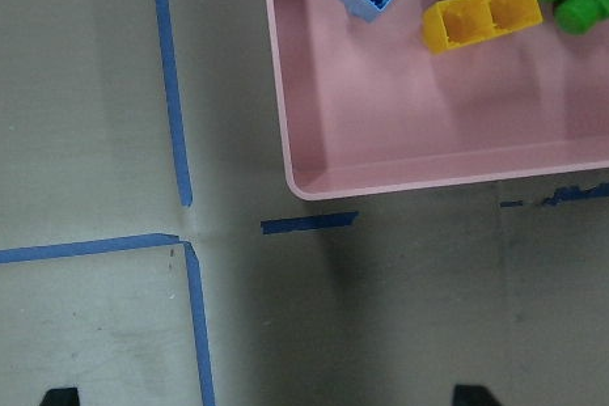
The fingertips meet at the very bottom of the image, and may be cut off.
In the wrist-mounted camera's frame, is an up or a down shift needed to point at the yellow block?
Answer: Up
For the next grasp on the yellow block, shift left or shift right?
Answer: Right
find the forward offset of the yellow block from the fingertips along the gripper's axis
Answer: About 27.3 centimetres
